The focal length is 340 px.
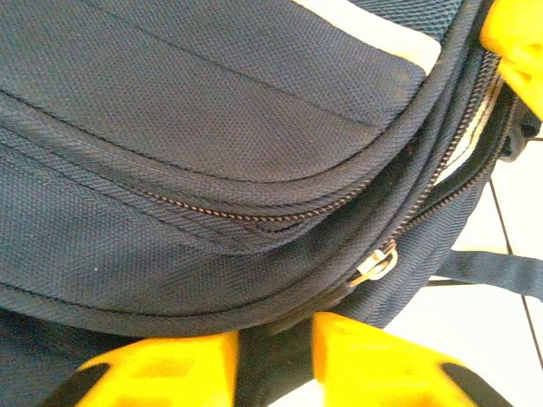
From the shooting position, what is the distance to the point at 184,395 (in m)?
0.056

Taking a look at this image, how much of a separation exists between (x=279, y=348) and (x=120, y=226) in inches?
2.18

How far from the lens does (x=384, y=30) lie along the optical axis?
8.1cm

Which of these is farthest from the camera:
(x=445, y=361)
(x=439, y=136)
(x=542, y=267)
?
(x=542, y=267)

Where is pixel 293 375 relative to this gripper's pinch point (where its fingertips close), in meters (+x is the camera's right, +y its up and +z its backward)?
(0.005, -0.014, -0.001)

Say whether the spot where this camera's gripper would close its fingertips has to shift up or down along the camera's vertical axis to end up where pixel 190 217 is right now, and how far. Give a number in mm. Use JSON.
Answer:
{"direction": "up", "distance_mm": 32}

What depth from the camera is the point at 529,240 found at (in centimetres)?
21.4

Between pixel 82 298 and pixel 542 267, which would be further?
pixel 542 267

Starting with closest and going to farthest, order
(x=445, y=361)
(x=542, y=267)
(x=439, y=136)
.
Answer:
(x=445, y=361) → (x=439, y=136) → (x=542, y=267)

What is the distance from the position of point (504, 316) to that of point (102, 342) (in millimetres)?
211

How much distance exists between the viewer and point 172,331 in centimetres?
7.2

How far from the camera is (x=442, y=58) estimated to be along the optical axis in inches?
3.22

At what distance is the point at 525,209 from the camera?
8.70 inches

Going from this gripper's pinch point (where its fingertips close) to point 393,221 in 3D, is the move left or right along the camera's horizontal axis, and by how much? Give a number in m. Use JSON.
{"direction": "right", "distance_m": 0.030}

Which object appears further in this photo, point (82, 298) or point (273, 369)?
point (273, 369)

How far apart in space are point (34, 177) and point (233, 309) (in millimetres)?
49

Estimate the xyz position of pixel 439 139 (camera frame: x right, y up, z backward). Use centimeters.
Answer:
(4.4, 1.7, -8.7)

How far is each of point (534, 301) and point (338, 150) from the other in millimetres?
205

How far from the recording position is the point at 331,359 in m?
0.069

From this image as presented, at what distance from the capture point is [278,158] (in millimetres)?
70

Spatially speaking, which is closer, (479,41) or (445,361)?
(445,361)

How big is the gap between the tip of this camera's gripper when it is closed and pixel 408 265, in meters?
0.047

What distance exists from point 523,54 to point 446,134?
0.026m

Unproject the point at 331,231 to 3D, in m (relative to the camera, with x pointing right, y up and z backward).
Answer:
(0.015, -0.006, -0.085)

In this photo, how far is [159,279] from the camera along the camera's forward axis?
72 mm

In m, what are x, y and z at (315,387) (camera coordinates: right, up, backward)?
(0.022, -0.087, -0.158)

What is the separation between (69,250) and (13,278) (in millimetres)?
11
